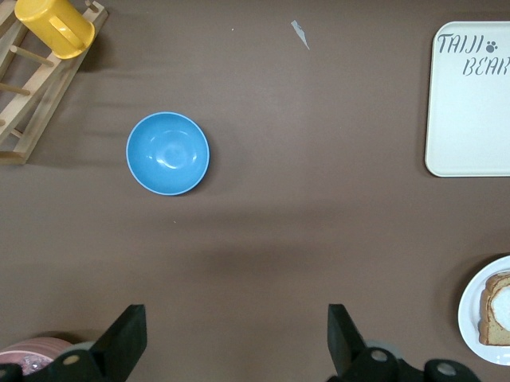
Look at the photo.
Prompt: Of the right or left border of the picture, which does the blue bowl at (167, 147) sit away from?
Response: right

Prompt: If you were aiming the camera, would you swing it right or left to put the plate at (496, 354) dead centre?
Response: right

